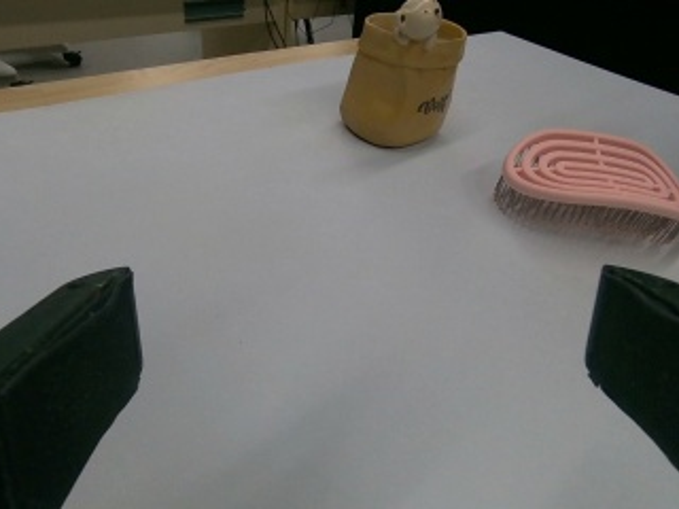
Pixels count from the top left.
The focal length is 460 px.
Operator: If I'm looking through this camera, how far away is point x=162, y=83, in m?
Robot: approximately 0.390m
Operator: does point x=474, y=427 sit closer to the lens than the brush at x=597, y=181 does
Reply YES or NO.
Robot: YES
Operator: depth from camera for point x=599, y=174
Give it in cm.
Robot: approximately 28.9cm
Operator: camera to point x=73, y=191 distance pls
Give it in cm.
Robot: approximately 25.6cm
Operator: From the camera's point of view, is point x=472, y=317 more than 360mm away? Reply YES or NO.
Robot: NO
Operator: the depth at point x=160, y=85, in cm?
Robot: approximately 38.4cm
